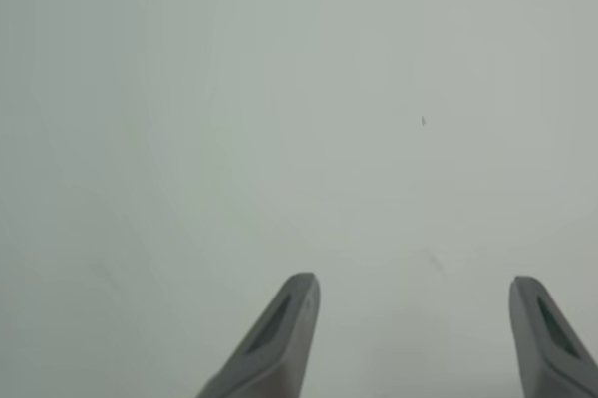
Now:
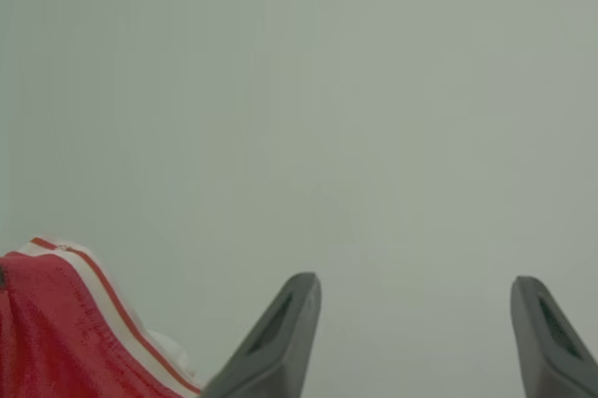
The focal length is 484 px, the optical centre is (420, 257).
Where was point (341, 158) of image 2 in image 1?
[132, 8]
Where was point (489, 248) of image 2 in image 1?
[293, 154]
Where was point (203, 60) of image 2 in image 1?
out of view
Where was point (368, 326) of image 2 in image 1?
[152, 211]
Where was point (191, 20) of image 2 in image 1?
out of view
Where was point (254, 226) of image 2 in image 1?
[19, 67]
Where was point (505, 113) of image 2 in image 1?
[329, 7]
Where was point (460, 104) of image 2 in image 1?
out of view
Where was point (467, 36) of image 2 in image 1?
out of view
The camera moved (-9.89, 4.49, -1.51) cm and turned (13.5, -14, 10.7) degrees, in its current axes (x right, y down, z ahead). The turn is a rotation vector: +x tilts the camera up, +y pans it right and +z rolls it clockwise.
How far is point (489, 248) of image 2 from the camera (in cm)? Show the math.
Same point in image 1: (293, 154)
Lens distortion: small
With the camera's turn undone = (293, 154) rotated by (-13.5, 14, -10.7) degrees = (410, 284)
Disparity in x = 410 - 489 = -79 px
Pixels from centre = 410 - 420 = -10 px
Depth = (focal length × move right - pixels from centre × move ahead) / disparity = (484 × (-9.89) - (-10) × (-1.51)) / (-79) = (-4786.76 - 15.1) / (-79) = -4801.86 / (-79) = 60.8 cm
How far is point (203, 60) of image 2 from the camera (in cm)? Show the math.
Same point in image 1: out of view, so can't triangulate
Depth ≈ 65.2 cm
